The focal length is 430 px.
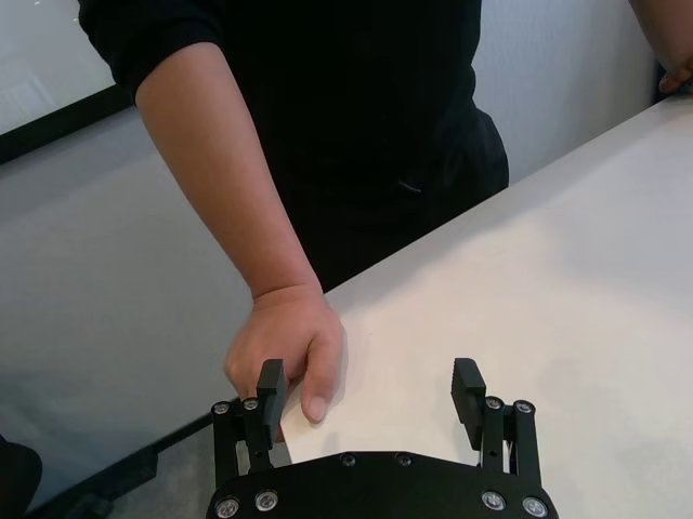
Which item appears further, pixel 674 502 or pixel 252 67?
pixel 252 67

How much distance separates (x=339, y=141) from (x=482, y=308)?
32.4 centimetres

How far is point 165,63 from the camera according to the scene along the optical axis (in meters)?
0.322

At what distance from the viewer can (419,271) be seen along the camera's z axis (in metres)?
0.383

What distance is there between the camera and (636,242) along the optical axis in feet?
0.995

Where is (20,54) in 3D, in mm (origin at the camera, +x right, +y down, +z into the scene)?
(-728, -475, 954)

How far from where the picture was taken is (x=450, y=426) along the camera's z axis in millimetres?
236

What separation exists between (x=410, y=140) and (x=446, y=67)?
0.314ft

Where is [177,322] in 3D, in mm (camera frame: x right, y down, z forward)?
(-524, 187, 1349)

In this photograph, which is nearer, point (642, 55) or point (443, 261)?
point (443, 261)

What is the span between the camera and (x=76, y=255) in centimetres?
116.1

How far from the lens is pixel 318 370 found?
0.285 meters

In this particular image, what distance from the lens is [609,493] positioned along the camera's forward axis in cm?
18.3

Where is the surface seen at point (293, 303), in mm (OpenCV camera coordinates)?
(-36, 30, 319)

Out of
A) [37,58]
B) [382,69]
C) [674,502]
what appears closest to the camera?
[674,502]

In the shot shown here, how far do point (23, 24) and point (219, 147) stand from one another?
38.30 inches

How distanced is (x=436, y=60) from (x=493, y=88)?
952mm

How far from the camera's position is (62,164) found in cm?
106.7

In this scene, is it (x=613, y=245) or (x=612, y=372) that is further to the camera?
(x=613, y=245)

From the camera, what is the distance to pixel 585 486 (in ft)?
0.617

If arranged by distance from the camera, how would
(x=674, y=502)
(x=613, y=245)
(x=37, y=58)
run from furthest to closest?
(x=37, y=58), (x=613, y=245), (x=674, y=502)

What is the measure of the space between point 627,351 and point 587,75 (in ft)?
4.968

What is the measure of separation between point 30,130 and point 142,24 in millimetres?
928
